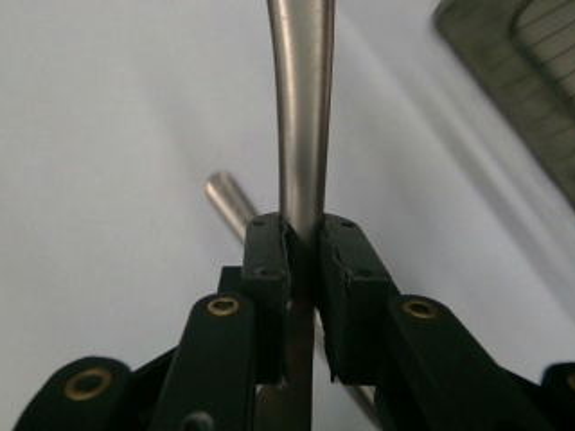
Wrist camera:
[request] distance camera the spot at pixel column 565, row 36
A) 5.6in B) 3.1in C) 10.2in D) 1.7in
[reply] A)
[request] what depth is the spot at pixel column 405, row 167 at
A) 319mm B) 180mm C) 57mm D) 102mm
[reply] B)
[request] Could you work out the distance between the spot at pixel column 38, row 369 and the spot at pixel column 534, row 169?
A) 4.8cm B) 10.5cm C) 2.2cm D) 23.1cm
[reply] D)
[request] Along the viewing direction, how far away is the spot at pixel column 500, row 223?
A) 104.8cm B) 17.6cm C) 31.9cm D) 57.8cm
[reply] B)
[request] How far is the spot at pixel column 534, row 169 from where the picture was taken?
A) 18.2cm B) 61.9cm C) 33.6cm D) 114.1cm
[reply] A)
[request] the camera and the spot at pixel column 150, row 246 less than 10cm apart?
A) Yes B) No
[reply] B)
